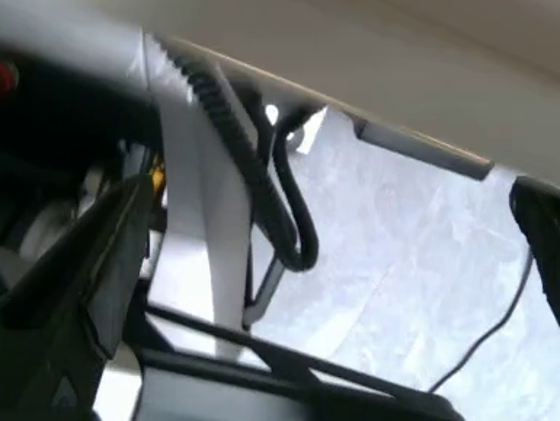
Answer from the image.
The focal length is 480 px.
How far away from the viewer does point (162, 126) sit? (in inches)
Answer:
15.9
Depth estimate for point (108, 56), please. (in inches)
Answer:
15.6
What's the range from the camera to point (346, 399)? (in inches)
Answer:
12.5
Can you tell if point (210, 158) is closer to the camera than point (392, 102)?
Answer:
no
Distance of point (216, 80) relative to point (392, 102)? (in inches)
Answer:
12.2
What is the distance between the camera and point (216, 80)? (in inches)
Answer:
15.1
